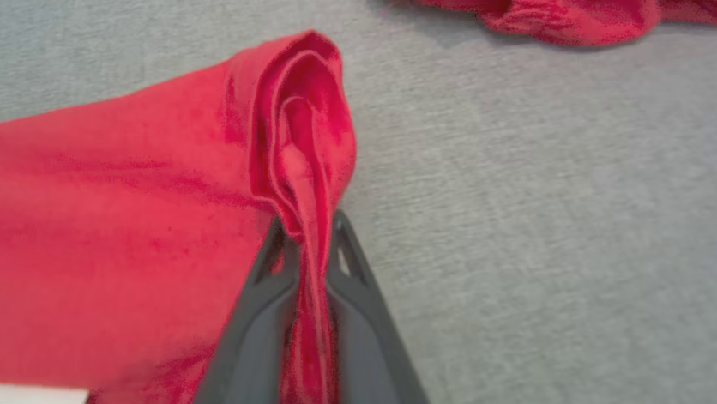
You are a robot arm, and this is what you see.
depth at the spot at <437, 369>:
11.5 centimeters
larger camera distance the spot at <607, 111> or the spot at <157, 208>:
the spot at <607, 111>
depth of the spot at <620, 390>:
11.5 centimeters
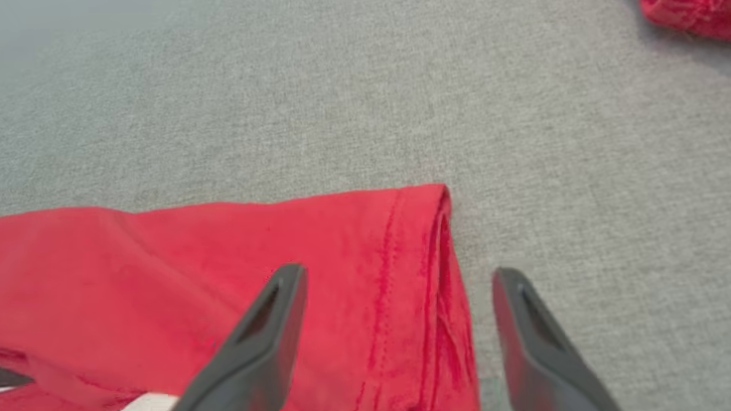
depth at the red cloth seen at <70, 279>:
18.4 centimeters
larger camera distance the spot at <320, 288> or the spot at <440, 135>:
the spot at <440, 135>
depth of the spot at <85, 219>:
20.5 centimeters
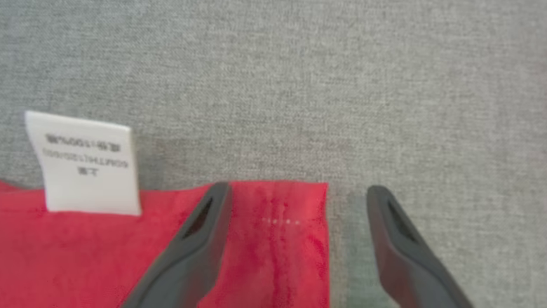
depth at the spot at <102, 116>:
13.2 centimeters
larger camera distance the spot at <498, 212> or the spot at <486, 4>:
the spot at <486, 4>
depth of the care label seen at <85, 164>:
9.6 centimeters
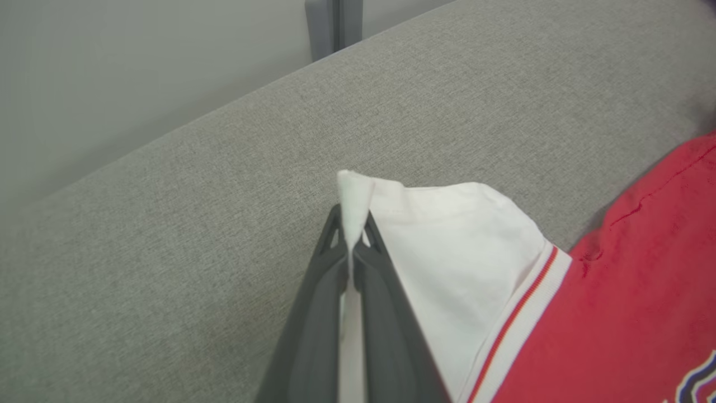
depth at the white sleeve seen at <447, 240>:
15.6 centimeters
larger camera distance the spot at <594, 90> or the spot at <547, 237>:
the spot at <594, 90>
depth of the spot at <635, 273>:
15.1 centimeters
